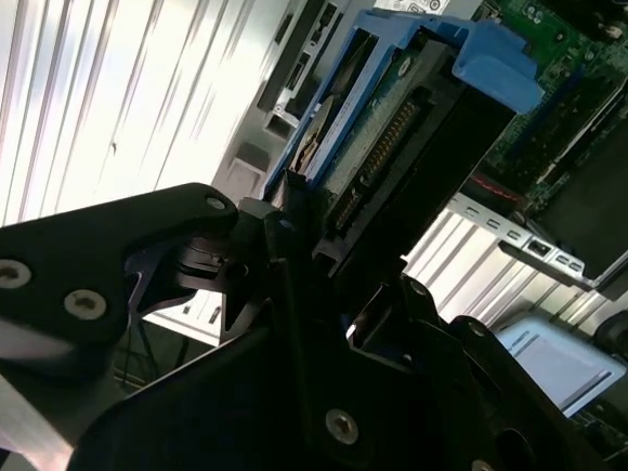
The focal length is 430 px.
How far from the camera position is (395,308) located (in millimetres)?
120

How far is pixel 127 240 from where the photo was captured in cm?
8.4

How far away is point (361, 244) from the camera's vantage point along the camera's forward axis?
0.121 m

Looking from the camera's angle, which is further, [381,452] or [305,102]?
[305,102]

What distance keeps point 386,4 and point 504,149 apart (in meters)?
0.264

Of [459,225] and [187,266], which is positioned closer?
[187,266]

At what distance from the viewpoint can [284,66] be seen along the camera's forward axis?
0.965 feet

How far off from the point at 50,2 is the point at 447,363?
0.508 m

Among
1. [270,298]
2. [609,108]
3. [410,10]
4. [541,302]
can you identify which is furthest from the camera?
[541,302]

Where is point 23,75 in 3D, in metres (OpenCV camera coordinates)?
(-0.312, -0.172, 0.451)

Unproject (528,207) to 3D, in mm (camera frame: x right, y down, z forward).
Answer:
(258, -34, 521)

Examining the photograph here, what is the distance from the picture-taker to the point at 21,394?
0.060m

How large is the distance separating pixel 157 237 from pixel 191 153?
433 mm

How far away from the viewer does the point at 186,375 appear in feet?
0.224

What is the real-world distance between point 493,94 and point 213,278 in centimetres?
8.0

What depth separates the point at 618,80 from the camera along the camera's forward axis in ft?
1.279

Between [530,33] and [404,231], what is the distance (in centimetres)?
41.2

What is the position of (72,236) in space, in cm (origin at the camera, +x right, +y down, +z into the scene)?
(-4.5, 0.0, 7.8)

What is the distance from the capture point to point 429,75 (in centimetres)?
10.4

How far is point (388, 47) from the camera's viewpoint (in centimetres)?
13.4

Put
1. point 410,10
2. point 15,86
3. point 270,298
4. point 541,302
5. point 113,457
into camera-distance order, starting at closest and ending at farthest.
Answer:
point 113,457
point 270,298
point 410,10
point 15,86
point 541,302

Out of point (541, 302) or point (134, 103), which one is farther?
point (541, 302)

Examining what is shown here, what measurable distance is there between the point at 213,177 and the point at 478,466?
478mm
